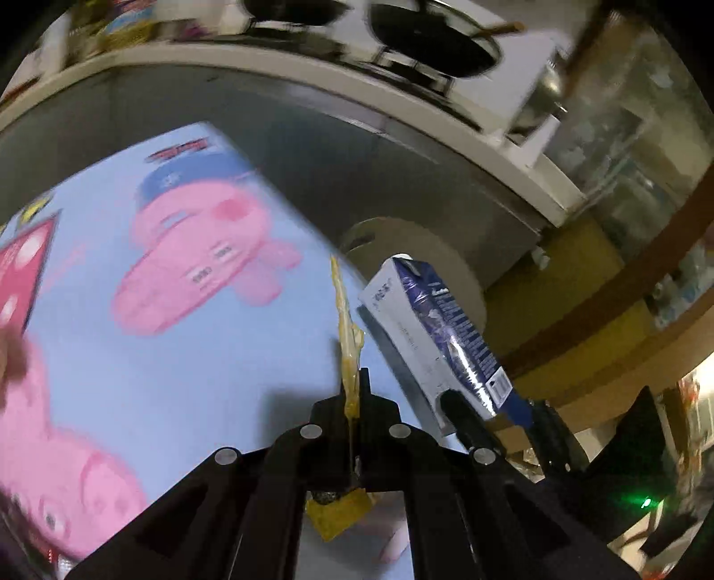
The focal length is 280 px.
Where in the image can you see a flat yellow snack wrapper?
[346, 312]

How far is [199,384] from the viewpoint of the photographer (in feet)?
0.523

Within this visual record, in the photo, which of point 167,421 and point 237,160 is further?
point 237,160

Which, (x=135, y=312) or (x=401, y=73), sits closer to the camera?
(x=135, y=312)

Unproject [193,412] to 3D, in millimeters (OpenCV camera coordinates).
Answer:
(-105, 70, 149)

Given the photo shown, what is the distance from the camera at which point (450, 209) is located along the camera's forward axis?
1.528ft

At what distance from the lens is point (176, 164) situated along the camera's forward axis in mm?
240

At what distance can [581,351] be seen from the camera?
32.2 centimetres

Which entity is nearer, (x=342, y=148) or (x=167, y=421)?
(x=167, y=421)

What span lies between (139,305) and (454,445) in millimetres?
282

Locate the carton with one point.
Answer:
[437,339]

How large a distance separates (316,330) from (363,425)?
134 mm

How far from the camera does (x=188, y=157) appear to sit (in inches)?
9.86

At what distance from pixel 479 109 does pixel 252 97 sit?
0.630 metres

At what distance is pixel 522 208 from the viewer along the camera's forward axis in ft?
1.362

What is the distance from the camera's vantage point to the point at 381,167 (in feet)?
1.452

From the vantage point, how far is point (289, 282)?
8.88 inches

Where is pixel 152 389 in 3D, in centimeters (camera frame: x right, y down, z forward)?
(-13.5, 5.6, 14.2)

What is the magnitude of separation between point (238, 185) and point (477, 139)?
357 mm
